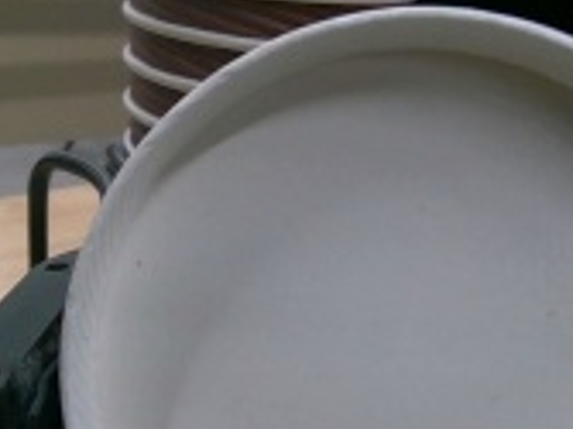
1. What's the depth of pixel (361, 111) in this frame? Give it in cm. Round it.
8 centimetres
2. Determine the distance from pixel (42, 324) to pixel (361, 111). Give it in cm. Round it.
4 centimetres
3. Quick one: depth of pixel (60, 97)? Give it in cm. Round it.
168 centimetres
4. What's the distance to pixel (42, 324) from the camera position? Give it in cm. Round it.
8 centimetres
